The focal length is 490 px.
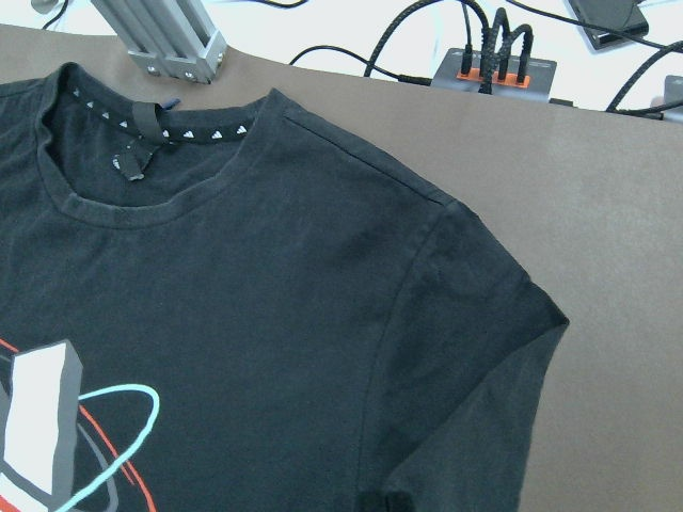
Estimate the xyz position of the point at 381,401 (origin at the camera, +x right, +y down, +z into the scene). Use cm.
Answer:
(2.0, 7.5, 25.2)

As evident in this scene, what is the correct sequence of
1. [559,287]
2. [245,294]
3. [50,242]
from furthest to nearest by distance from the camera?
1. [50,242]
2. [245,294]
3. [559,287]

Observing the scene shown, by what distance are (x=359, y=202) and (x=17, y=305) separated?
237 mm

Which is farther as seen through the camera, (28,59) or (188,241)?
(28,59)

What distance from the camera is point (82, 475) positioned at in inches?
10.91

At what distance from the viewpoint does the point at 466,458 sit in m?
0.24

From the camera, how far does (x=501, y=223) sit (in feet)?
0.93

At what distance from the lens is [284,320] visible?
284 mm

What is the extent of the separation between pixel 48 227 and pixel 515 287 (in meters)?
0.31

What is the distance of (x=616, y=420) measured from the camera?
23.6cm

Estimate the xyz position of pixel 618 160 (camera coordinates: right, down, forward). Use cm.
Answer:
(15.8, -5.4, 28.3)

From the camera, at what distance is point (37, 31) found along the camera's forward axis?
0.43 metres

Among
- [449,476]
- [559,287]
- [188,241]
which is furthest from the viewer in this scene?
[188,241]

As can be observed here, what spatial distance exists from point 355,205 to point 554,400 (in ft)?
0.50

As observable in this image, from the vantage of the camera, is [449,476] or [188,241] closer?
[449,476]

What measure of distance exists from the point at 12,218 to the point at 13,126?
0.276ft

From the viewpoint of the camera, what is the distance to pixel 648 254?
26.1 cm

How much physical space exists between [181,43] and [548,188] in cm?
25.1

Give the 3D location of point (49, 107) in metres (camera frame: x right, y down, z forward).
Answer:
(-0.224, -0.112, 0.375)

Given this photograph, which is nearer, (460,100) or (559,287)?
(559,287)

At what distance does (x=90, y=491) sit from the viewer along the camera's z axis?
27.3 centimetres

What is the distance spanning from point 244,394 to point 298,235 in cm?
9.8

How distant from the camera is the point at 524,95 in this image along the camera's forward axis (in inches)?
15.54
